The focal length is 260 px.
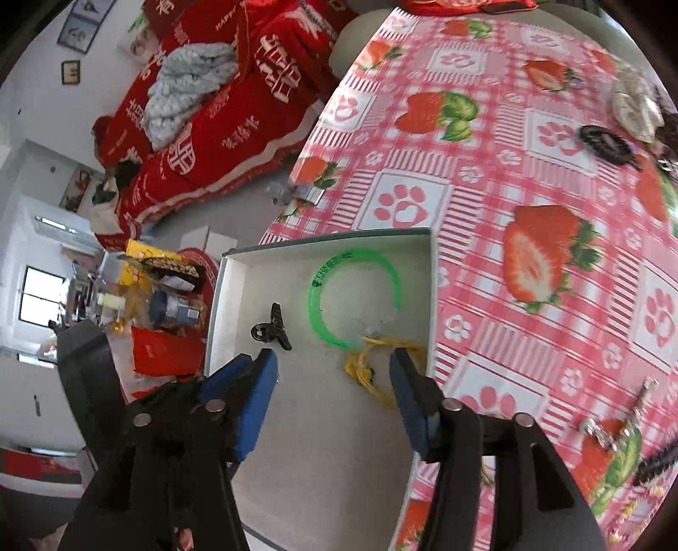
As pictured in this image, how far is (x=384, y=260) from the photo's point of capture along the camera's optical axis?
0.189 m

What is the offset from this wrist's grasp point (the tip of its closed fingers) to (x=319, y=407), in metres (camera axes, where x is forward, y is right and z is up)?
(0.067, -0.012, -0.059)

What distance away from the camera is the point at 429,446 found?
64 mm

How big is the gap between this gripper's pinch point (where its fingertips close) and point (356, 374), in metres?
0.062

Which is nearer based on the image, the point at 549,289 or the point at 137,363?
the point at 549,289

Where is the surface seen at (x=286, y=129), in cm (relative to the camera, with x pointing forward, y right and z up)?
(84.3, -17.2, 60.2)

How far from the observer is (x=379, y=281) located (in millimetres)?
195

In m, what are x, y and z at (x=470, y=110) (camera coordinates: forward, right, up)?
(0.185, 0.135, 0.176)

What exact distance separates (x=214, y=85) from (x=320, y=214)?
3.943 feet

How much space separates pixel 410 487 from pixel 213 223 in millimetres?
1514

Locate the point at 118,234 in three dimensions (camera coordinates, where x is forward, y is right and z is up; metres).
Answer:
(1.786, -2.001, 0.513)

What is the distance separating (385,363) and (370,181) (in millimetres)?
161

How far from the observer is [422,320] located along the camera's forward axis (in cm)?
17.0

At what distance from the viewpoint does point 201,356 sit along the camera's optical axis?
0.543 m

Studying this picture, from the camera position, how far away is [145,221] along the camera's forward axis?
1577 mm

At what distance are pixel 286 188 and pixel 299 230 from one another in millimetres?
81

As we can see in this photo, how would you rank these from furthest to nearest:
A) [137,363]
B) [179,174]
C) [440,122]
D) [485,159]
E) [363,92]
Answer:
[179,174] > [137,363] > [363,92] > [440,122] > [485,159]

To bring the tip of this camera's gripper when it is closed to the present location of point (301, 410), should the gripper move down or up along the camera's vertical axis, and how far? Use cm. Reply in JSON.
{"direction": "down", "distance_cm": 6.7}

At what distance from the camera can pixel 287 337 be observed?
0.724 ft

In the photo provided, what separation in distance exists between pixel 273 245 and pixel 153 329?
21.54 inches

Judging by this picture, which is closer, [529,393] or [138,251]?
[529,393]

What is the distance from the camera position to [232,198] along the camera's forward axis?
4.252ft

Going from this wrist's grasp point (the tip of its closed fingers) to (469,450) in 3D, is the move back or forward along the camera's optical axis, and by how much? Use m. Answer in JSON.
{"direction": "back", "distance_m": 0.076}

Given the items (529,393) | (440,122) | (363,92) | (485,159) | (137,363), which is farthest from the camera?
(137,363)

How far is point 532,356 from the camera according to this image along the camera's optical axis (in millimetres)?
130

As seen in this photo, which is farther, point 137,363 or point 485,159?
point 137,363

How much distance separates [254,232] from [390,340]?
108.1cm
